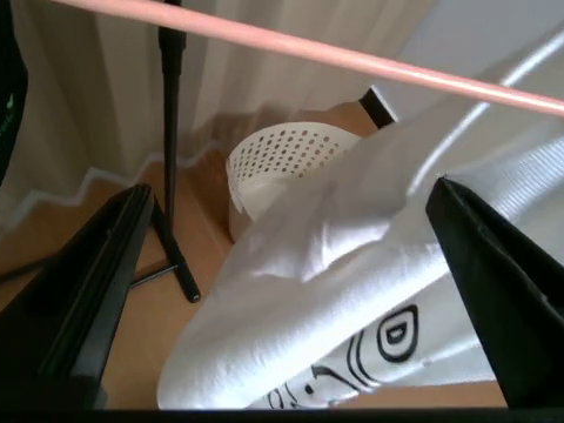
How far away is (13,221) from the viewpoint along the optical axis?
3.497 feet

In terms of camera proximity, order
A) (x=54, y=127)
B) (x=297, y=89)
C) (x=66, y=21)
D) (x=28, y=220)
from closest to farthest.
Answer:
(x=66, y=21) → (x=54, y=127) → (x=28, y=220) → (x=297, y=89)

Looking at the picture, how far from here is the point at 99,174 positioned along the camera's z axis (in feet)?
3.930

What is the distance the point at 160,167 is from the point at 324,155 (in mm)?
554

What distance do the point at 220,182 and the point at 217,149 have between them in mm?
144

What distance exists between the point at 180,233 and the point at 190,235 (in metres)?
0.035

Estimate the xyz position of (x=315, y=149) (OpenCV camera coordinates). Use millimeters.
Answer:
(103, -196, 1227)

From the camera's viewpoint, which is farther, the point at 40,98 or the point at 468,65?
the point at 468,65

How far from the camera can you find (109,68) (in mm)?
796

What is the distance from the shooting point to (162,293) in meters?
1.132

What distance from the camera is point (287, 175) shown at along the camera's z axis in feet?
4.409

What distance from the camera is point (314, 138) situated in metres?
1.185

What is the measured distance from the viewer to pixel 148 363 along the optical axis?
1.041 m

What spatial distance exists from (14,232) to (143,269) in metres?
0.388

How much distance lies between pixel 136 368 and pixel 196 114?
73.2 centimetres

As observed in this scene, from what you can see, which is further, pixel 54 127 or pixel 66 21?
pixel 54 127

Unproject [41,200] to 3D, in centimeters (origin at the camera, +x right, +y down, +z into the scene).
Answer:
(-72.7, -3.4, 112.3)

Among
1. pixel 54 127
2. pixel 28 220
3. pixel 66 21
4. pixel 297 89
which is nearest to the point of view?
pixel 66 21

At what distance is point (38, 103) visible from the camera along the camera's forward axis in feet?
2.699

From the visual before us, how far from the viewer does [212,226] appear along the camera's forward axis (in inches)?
50.07

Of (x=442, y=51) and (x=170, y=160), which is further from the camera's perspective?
(x=442, y=51)

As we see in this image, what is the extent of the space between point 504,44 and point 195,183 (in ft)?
3.346

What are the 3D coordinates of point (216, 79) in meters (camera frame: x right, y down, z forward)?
(-0.183, -0.368, 1.062)
